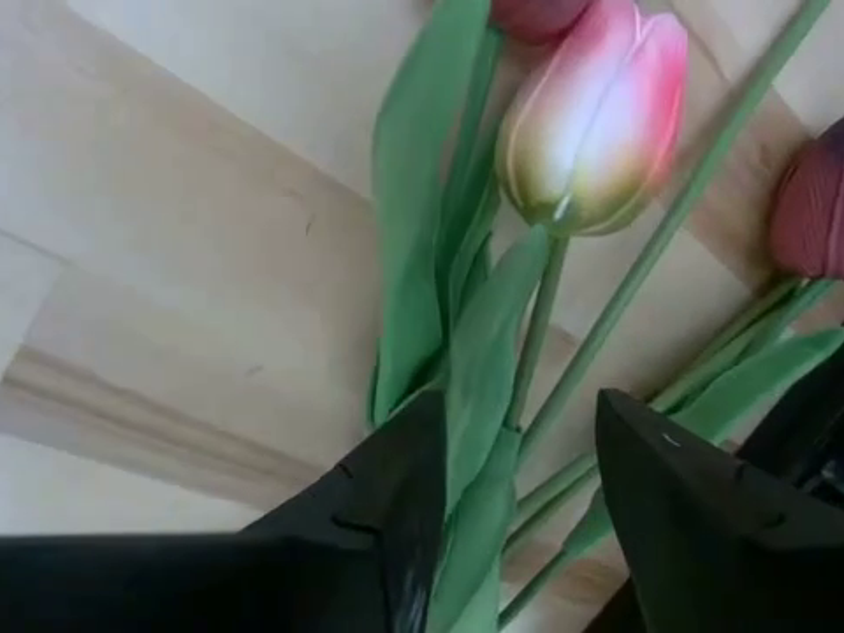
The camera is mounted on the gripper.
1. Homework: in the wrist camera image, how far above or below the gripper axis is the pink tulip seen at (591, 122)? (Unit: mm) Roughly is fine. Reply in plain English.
On the wrist cam picture, the pink tulip seen at (591, 122) is away from where the fingers aim, vertically, by 53 mm up.
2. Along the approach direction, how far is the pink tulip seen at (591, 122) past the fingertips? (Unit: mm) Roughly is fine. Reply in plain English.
The approach-axis offset between the TCP and the pink tulip seen at (591, 122) is 16 mm.
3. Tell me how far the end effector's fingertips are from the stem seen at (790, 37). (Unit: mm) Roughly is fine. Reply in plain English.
Right now, the stem seen at (790, 37) is 132 mm from the gripper tips.
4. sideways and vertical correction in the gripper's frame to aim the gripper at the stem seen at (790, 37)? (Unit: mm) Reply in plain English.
The sideways and vertical offset from the gripper's axis to the stem seen at (790, 37) is 78 mm right and 74 mm up.
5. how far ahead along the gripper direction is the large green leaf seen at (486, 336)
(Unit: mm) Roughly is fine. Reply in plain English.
The remaining forward travel before the fingers are even with the large green leaf seen at (486, 336) is 24 mm.
